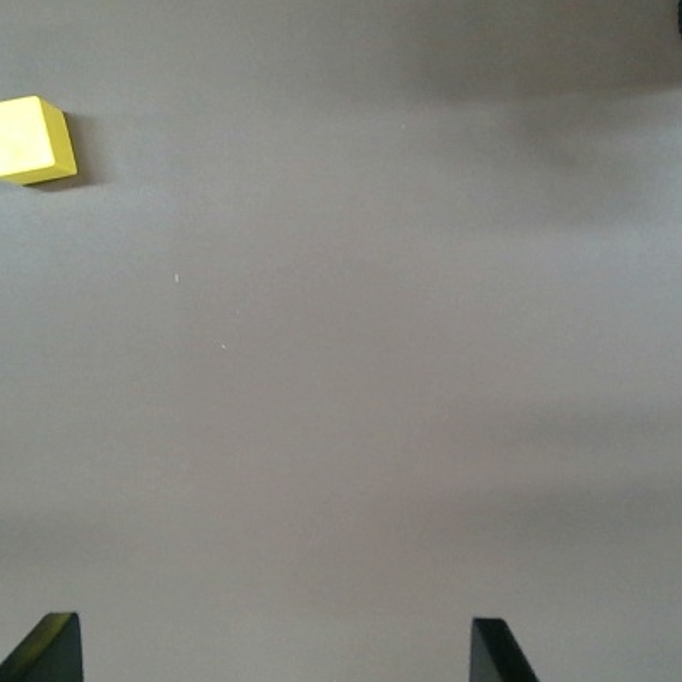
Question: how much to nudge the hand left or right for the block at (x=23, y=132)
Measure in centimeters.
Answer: Probably 20 cm left.

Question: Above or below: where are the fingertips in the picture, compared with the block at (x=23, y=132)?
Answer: In the picture, the fingertips are below the block at (x=23, y=132).

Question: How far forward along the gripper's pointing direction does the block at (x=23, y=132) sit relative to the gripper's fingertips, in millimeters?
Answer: 335 mm forward.

